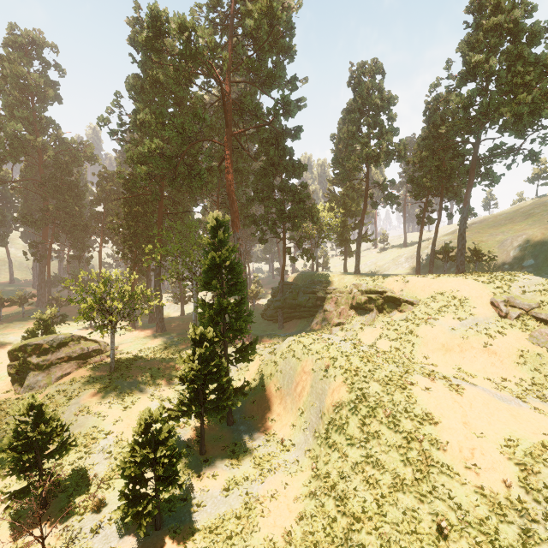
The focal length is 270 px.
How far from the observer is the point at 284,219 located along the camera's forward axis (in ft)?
119

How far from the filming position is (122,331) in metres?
43.5

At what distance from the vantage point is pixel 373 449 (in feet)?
49.9

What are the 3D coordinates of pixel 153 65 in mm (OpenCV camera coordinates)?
(-13906, -24100, 31672)

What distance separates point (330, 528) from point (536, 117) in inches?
1461

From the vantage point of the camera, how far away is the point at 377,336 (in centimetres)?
2677

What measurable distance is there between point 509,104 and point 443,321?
891 inches

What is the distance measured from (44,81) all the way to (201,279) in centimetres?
6514

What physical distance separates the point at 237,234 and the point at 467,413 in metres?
26.1

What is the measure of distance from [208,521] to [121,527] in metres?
4.23

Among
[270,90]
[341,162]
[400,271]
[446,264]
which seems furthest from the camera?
[400,271]

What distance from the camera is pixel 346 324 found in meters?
32.3

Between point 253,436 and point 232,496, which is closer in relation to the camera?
point 232,496

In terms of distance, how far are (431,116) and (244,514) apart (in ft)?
150

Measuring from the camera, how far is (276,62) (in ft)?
118

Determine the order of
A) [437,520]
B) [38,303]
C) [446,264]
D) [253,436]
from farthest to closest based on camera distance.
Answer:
[38,303], [446,264], [253,436], [437,520]

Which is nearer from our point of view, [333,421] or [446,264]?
[333,421]

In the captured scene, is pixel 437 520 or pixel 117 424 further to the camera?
pixel 117 424

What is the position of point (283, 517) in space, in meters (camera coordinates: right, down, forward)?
(0.51, 12.54, 14.10)

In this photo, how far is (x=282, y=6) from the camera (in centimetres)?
3372

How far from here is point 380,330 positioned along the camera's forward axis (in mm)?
27078

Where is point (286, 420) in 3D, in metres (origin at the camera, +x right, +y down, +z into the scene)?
(0.95, 11.26, 21.02)

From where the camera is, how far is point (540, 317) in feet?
71.7
